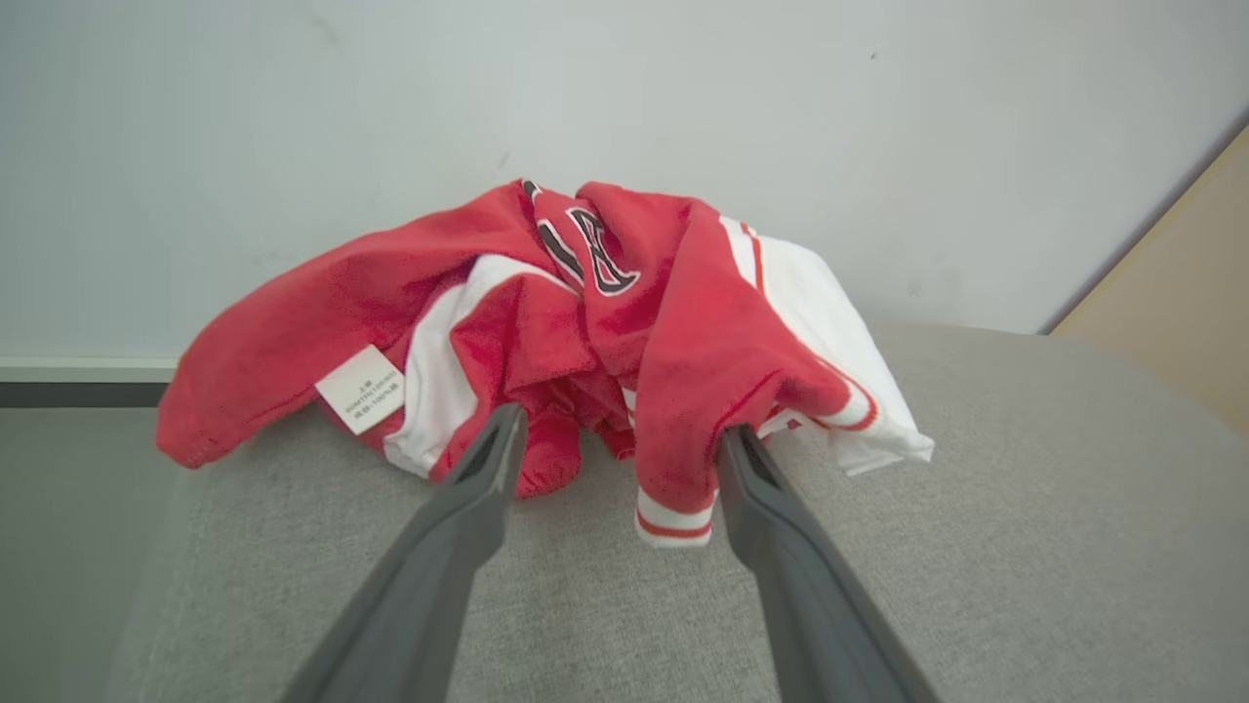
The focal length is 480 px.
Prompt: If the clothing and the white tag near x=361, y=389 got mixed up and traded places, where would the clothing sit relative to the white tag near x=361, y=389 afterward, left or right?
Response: left

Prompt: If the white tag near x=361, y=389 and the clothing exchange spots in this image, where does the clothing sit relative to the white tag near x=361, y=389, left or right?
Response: left

